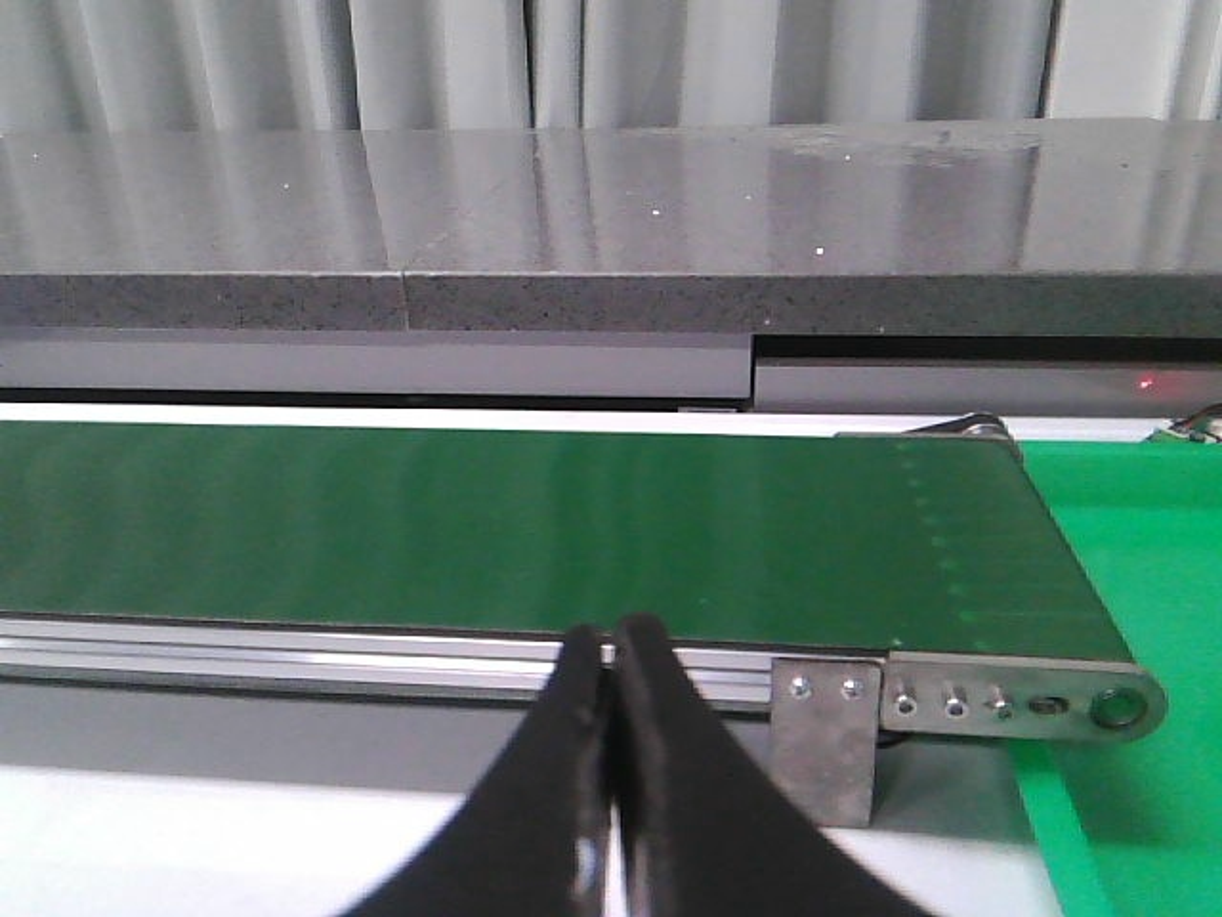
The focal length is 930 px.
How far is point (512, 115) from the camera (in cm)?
105.8
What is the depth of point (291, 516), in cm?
37.7
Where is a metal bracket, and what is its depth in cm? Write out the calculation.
Pixel: (825, 702)
Endpoints: (772, 741), (875, 743)
Apparent size = √((875 − 772)² + (743 − 741)²) = 103 px
True size ≈ 3.2 cm
Distance = focal length × true size / apparent size = 930 × 3.2 / 103 = 28.9 cm
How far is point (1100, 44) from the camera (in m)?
0.98
